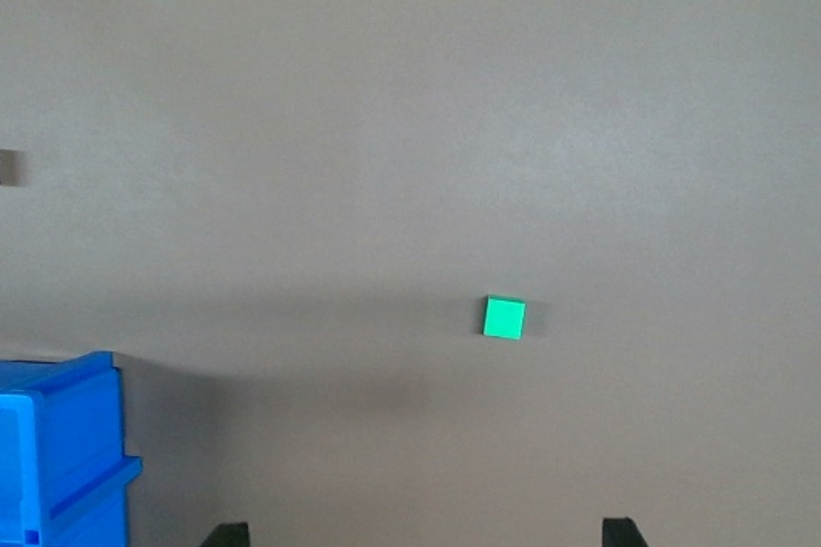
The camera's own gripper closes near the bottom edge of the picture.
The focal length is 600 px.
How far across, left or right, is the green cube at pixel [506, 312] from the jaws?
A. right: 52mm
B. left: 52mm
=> A.
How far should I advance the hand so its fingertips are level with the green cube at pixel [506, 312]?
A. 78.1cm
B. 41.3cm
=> B.
